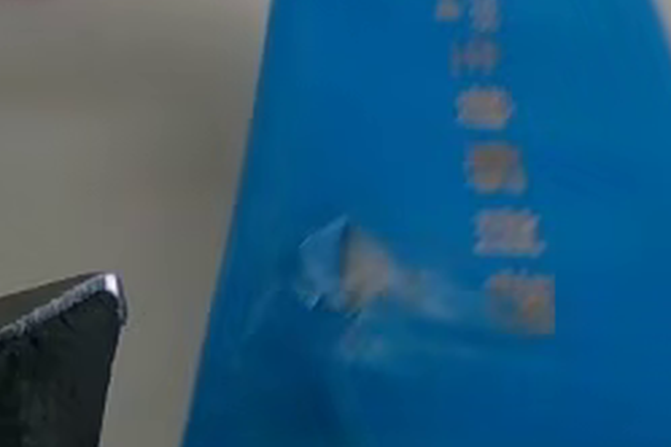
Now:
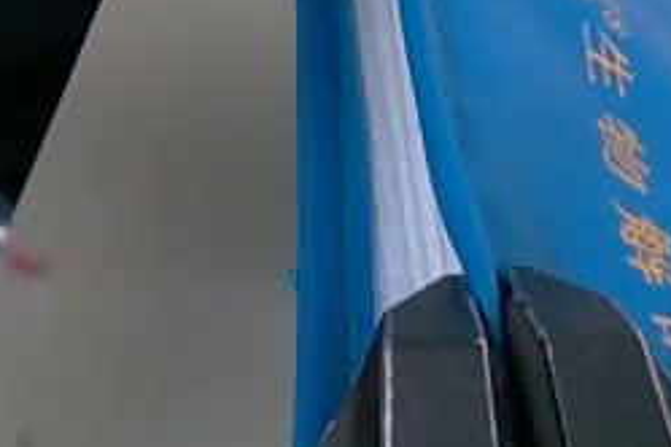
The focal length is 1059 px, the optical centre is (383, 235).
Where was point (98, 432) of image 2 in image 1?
out of view
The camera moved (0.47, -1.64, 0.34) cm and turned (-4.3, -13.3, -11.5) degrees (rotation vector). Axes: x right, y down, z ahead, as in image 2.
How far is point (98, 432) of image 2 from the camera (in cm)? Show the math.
Match in image 1: out of view, so can't triangulate
Depth by eye: about 15.6 cm
